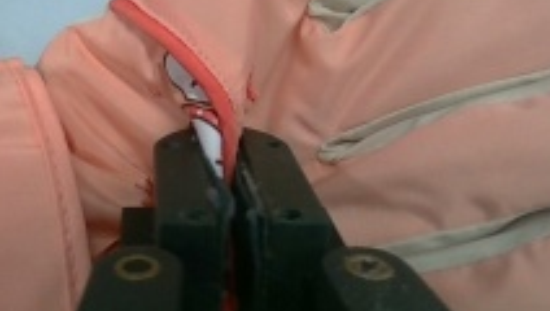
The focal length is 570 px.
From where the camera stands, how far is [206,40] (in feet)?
0.354

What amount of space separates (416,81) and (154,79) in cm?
6.2

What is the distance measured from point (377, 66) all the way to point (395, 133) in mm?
16

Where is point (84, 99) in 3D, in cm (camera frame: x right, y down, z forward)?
(-3.8, -1.1, 10.7)

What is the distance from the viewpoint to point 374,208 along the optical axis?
129 mm

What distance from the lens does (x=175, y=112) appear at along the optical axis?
0.107 m

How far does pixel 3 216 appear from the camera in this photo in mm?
91

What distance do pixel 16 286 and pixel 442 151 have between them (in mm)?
92

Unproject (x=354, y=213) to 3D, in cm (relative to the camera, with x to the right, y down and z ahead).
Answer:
(1.6, 1.3, 12.8)

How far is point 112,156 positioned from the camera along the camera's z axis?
10.8 centimetres

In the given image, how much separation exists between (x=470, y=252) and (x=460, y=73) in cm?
4.1

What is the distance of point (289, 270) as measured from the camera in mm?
76

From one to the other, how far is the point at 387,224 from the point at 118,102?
0.209ft

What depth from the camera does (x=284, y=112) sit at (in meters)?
0.132

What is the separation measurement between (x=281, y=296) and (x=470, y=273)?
6.7 cm

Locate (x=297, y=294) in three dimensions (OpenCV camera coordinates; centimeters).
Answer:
(0.3, 1.8, 7.7)

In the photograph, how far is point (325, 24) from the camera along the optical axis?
137mm

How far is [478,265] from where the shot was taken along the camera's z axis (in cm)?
13.1
